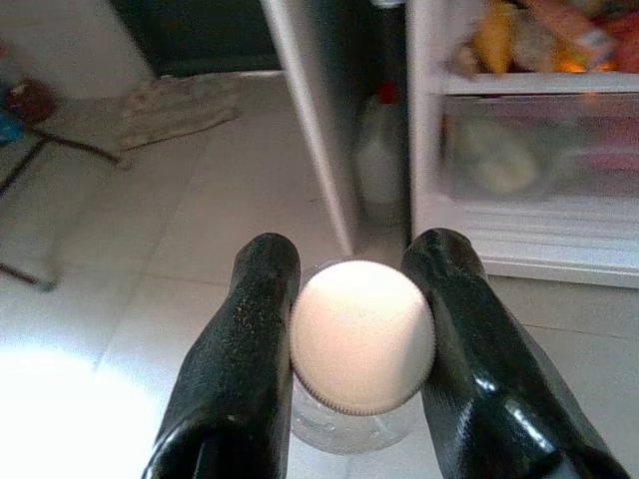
Prompt: What depth does the camera see the spot at pixel (477, 277) at? I need it in cm.
Response: about 7.8 centimeters

Prompt: What is the true 3D distance from the spot at pixel (235, 343) to the spot at pixel (558, 268)? I need it in cm.
Response: about 75.2 centimeters

Prompt: Between the spot at pixel (35, 293) and the spot at pixel (240, 316), how far is it? I need it in cm.
Response: about 119.0 centimeters

